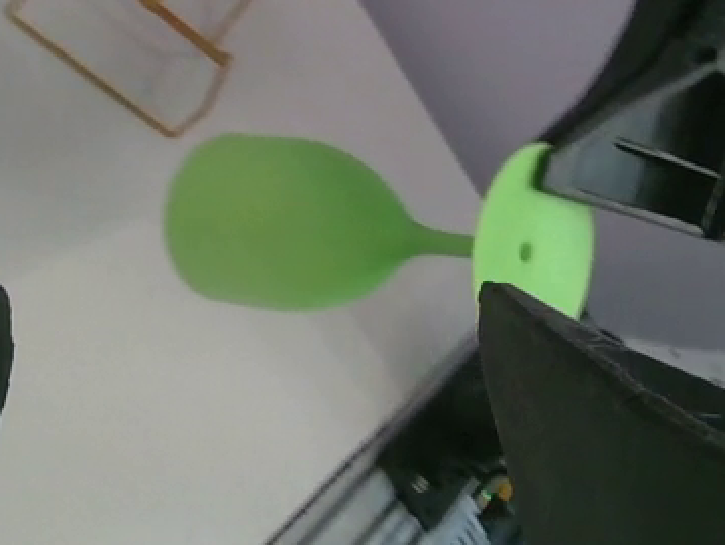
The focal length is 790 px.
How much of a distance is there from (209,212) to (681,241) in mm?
661

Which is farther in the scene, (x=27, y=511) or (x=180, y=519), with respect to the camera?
(x=180, y=519)

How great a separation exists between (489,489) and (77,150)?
44.0 centimetres

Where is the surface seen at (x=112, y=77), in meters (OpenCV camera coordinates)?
(-0.186, -0.145, 0.558)

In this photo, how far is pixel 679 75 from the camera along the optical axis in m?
0.287

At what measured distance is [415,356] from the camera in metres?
0.695

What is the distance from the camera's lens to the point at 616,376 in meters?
0.102

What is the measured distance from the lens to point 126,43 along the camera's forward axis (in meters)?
0.580

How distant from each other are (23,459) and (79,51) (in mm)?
294

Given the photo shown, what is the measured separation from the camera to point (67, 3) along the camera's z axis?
55.2 cm

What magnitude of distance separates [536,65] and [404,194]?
21.8cm

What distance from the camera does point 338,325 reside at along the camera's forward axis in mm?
639

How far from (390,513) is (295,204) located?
0.355 metres

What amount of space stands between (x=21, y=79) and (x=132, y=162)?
9.5 cm

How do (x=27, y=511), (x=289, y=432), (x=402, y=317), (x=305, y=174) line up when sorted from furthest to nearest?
(x=402, y=317) → (x=289, y=432) → (x=27, y=511) → (x=305, y=174)

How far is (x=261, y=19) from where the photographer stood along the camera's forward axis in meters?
0.719

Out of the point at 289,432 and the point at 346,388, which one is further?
the point at 346,388

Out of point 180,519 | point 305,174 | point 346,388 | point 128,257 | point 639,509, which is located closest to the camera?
point 639,509

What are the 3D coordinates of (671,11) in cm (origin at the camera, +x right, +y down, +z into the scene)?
(11.7, -10.1, 31.0)

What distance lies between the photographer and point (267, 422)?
1.808 ft

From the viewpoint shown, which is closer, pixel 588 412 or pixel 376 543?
pixel 588 412

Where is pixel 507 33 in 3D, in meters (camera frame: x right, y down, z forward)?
(0.155, -0.258, 0.852)

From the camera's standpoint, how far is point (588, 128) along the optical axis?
278 millimetres
